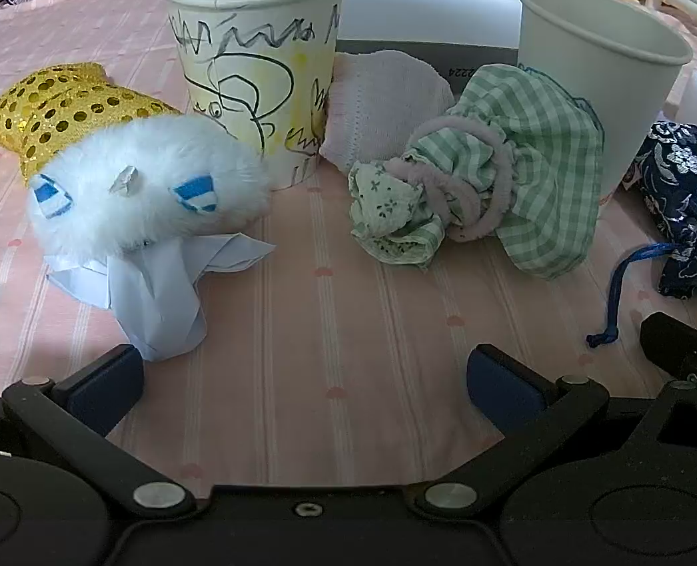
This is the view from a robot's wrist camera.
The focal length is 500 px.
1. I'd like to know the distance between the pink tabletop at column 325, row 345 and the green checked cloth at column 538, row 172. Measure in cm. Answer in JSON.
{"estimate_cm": 9.0}
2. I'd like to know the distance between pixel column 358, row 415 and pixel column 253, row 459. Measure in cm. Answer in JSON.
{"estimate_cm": 3.3}
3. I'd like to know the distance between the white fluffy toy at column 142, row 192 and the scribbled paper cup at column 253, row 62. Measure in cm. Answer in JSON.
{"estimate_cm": 6.1}
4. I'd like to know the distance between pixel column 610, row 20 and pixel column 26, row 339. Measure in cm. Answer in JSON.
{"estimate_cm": 27.0}
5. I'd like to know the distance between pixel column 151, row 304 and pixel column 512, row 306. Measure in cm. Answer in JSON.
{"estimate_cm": 12.2}
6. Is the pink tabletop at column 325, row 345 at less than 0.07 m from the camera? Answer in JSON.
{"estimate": false}
